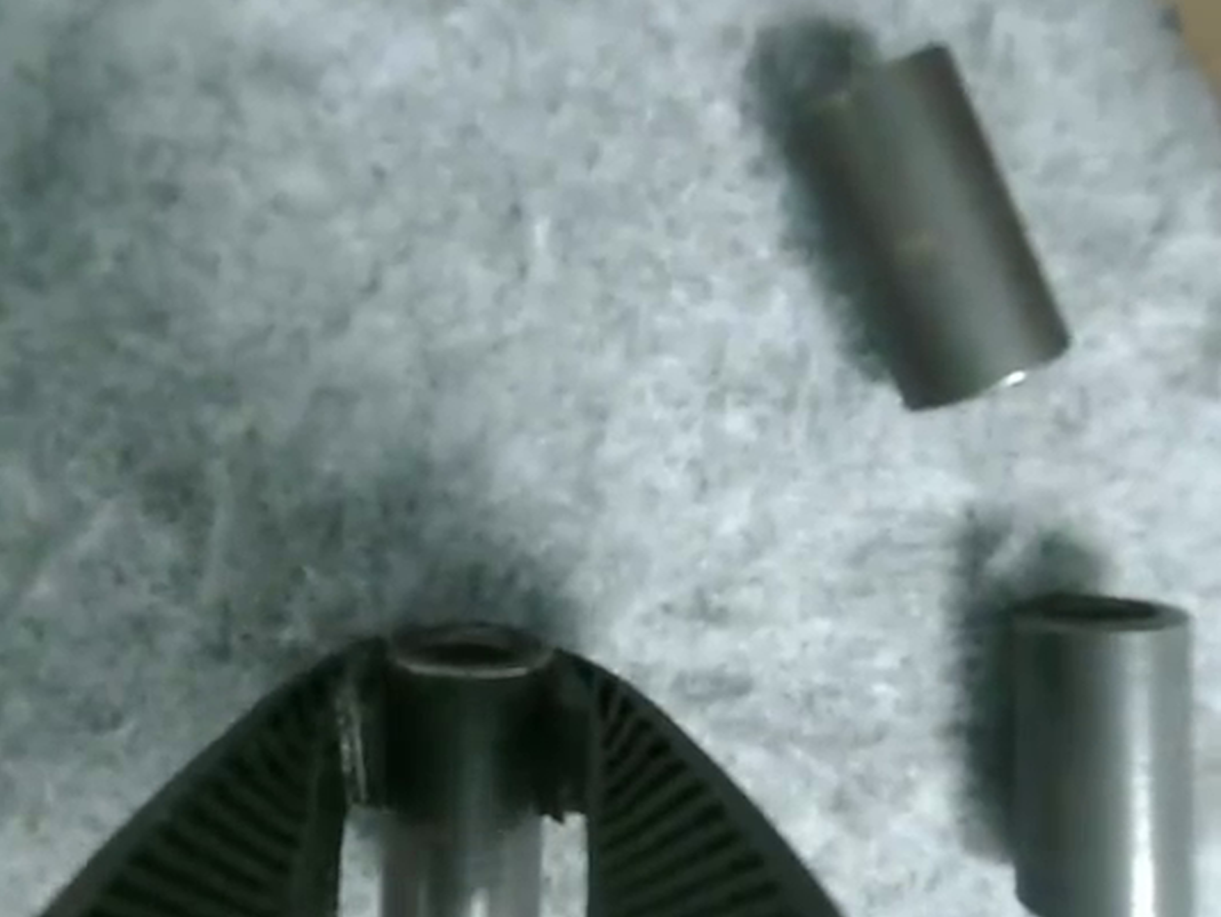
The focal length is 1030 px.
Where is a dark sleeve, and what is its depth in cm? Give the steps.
Location: (456, 828)
Edges: (378, 799), (545, 807)
Span in pixels = √((545 - 378)² + (807 - 799)²) = 167 px
True span ≈ 1.8 cm
Depth = focal length · true span / span in pixels = 1030 · 1.8 / 167 = 11.1 cm
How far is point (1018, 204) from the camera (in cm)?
11.7
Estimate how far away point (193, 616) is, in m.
0.117
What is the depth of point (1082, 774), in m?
0.113
